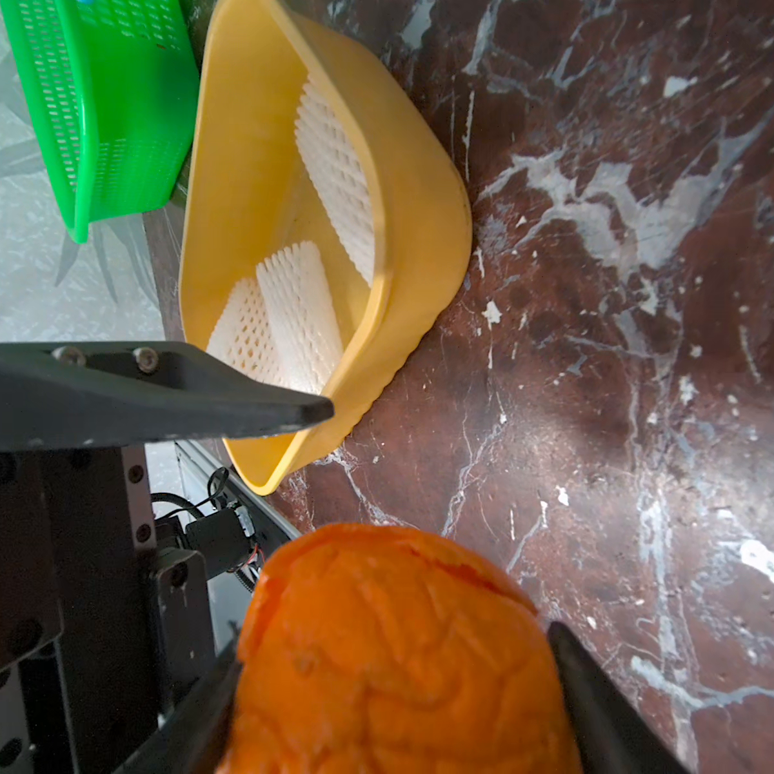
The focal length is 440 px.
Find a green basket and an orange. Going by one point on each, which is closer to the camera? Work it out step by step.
Green basket: pixel (102, 55), depth ≈ 29.9 cm
Orange: pixel (395, 654), depth ≈ 6.8 cm
Depths: 6.8 < 29.9
Closer to the camera: orange
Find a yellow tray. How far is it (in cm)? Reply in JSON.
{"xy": [253, 205], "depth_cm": 28.4}
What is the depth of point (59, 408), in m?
0.092
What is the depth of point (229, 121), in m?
0.236
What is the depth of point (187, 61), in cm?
35.4
